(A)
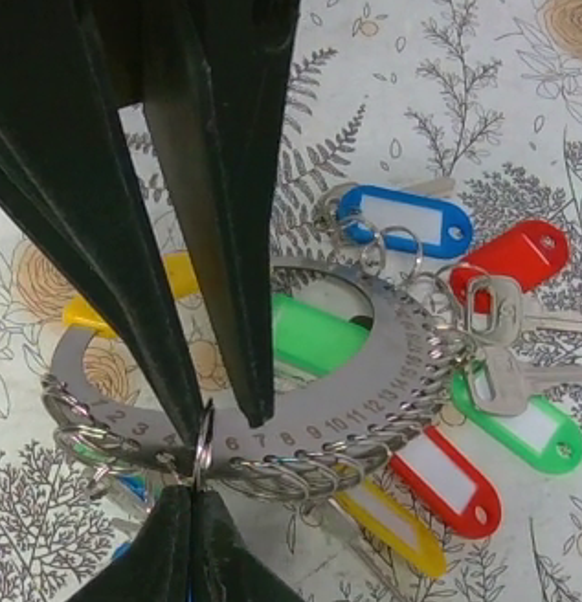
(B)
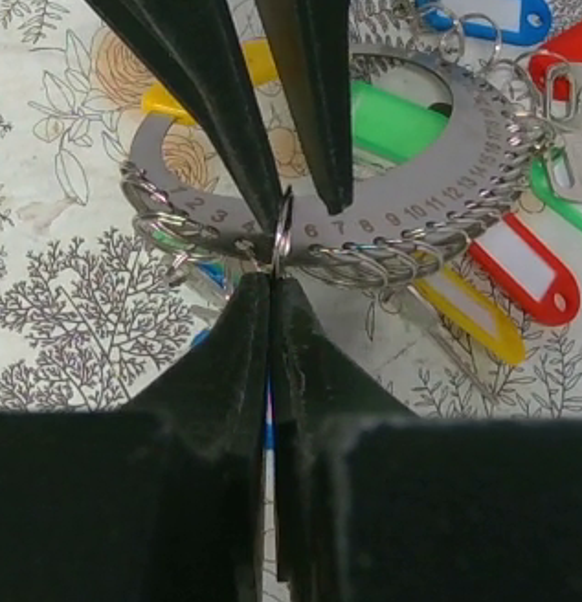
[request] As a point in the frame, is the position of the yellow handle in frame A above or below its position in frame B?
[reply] below
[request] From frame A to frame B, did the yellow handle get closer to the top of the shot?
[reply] yes
